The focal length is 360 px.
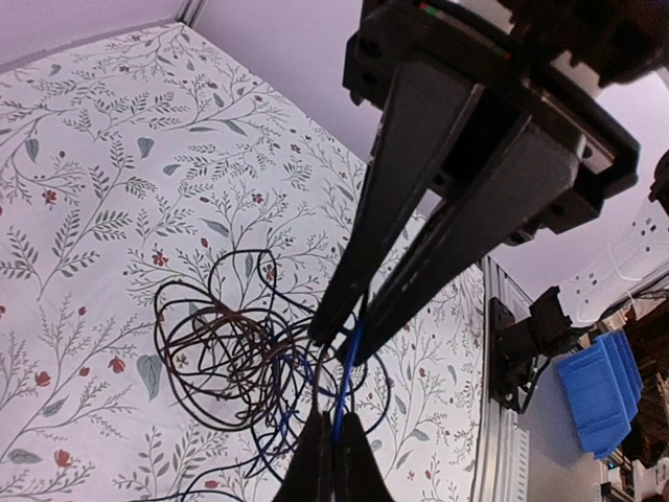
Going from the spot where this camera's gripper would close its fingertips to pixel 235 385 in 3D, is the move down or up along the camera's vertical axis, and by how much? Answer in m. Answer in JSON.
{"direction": "down", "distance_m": 0.055}

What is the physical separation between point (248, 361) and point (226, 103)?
0.339 m

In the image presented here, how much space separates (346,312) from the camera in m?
0.088

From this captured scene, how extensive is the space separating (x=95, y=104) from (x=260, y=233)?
236 mm

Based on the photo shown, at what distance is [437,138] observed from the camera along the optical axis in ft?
0.263

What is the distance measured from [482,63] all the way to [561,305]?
0.436m

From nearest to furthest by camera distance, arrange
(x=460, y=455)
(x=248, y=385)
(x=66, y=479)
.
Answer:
1. (x=66, y=479)
2. (x=248, y=385)
3. (x=460, y=455)

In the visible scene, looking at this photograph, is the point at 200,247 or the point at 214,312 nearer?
the point at 214,312

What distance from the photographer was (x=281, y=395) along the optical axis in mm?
271

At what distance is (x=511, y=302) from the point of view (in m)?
0.623

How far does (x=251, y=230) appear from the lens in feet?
1.145

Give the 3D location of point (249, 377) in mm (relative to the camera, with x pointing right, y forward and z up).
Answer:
(-64, 262, -102)

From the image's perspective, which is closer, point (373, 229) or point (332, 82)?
point (373, 229)

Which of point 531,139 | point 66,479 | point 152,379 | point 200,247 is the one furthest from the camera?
point 200,247

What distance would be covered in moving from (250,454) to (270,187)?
11.03 inches

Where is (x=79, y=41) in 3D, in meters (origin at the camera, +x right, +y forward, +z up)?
(-0.340, 0.344, 0.277)

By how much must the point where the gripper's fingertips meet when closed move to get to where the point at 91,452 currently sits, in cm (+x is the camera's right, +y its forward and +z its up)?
(-15.3, 7.1, -7.9)

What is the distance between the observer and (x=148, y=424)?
7.84 inches

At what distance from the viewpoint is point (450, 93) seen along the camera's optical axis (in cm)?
7.8

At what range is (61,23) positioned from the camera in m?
0.306

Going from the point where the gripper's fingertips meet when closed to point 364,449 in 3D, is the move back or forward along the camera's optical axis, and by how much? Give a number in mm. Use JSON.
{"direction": "back", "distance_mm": 21}

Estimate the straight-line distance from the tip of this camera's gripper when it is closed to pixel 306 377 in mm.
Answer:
209

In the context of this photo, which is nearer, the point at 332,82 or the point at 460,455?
the point at 460,455

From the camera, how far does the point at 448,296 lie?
1.639 feet

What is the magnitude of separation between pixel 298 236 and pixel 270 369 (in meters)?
0.157

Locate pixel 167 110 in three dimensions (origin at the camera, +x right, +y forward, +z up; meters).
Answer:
(-0.191, 0.367, 0.159)

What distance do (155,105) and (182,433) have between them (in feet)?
1.132
